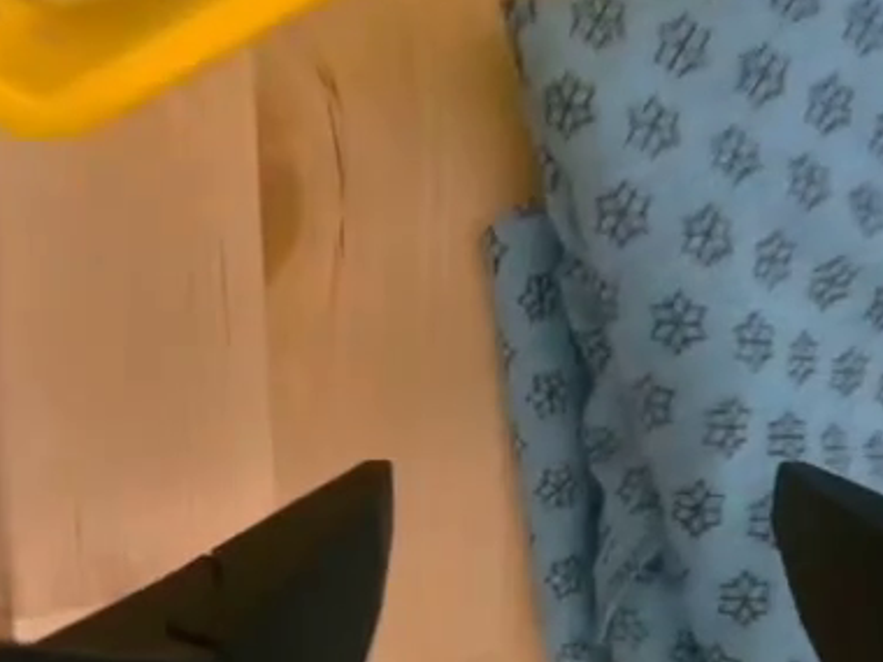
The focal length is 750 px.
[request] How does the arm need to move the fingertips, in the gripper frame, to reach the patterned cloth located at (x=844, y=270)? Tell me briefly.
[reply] Shift 52mm right, 21mm up and 47mm forward.
